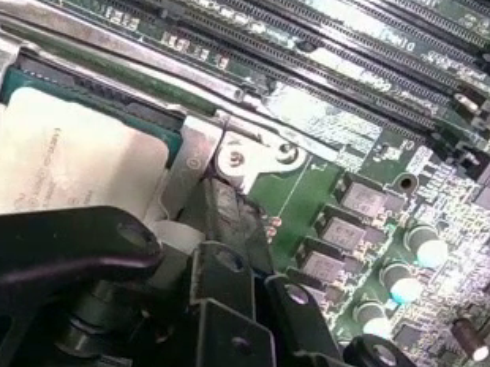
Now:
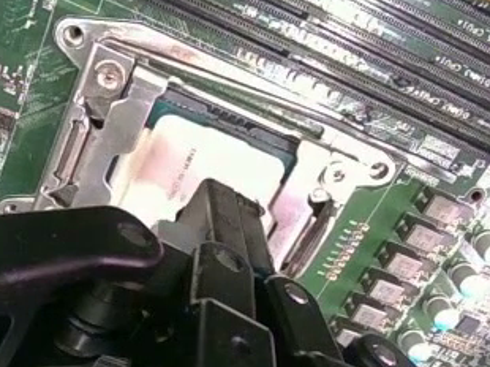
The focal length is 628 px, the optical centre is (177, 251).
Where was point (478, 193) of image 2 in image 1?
[408, 181]
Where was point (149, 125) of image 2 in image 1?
[3, 101]
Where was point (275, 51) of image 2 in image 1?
[149, 10]
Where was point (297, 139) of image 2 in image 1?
[183, 116]
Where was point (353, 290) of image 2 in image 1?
hidden
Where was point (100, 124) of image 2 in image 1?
out of view
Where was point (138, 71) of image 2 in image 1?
out of view
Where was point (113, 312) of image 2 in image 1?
on the gripper
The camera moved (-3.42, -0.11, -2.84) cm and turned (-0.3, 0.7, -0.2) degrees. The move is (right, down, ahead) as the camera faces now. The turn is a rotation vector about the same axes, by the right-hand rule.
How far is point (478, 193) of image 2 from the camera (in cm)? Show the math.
In image 1: (408, 181)
Lens distortion: small
Corrected for the turn = (408, 181) rotated by (0.3, -0.7, 0.2) degrees = (400, 179)
Parallax in x = 400 − 478 = -78 px
Pixels from centre = 400 − 177 = 223 px
Depth = (focal length × move right − pixels from centre × move ahead) ÷ parallax = (628 × (-3.42) − 223 × (-2.84)) ÷ (-78) = (-2147.76 − (-633.32)) ÷ (-78) = -1514.44 ÷ (-78) = 19.4 cm
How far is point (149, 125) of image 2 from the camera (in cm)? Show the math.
In image 1: (3, 101)
Lens distortion: small
Corrected for the turn = (3, 101) rotated by (0.3, -0.7, 0.2) degrees = (-5, 96)
Parallax in x = -5 − 149 = -154 px
Pixels from centre = -5 − 177 = -182 px
Depth = (focal length × move right − pixels from centre × move ahead) ÷ parallax = (628 × (-3.42) − (-182) × (-2.84)) ÷ (-154) = (-2147.76 − 516.88) ÷ (-154) = -2664.64 ÷ (-154) = 17.3 cm
